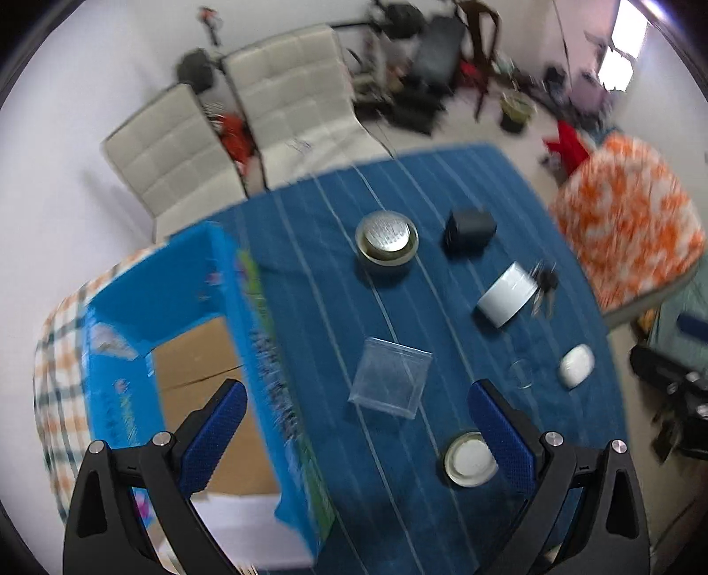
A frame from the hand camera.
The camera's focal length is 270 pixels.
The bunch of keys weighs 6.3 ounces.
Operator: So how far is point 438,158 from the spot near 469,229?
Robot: About 18.3 cm apart.
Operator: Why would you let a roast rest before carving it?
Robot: Resting helps the meat hold on to its juices when it is cut.
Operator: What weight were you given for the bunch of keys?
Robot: The bunch of keys weighs 6.3 ounces.
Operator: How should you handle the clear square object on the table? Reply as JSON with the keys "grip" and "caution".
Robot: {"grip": "gentle, by opposite edges", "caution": "it is see-through and may crack or scratch if squeezed hard"}
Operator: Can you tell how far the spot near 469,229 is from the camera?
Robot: Approximately 27.6 cm.
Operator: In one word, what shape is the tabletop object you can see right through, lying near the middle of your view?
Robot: Square
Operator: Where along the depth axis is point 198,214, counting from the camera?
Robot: Estimated at 80.4 cm.
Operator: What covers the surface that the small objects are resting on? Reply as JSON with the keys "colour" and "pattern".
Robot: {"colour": "blue", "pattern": "thin pale stripes"}
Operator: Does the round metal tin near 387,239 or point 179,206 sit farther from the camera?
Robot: Point 179,206 is the more distant one.
